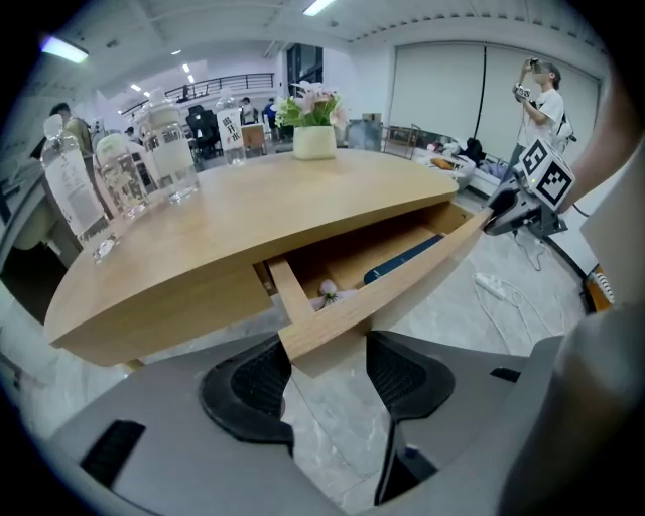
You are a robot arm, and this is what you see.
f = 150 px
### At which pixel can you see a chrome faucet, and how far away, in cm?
Chrome faucet not found

### Please report the distance between the lens and pixel (214, 136). (in cm) No need to be exact.
Roughly 239 centimetres

